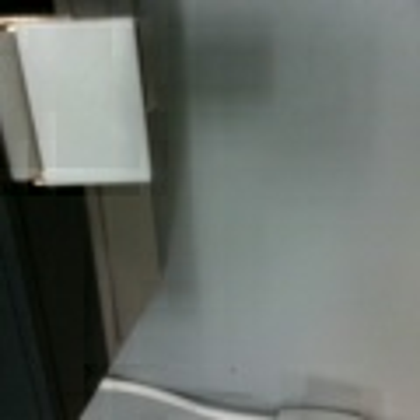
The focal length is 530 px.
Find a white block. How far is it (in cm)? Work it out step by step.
Location: (71, 106)
Opposite edges: (70, 24), (77, 185)
Size in the image = sqrt((77 - 70)**2 + (185 - 24)**2) = 161 px
True size ~ 4.4 cm
Distance = focal length * true size / size in the image = 530 * 4.4 / 161 = 14.5 cm
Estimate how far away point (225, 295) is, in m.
0.296
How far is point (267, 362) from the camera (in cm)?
30.9
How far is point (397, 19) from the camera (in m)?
0.218
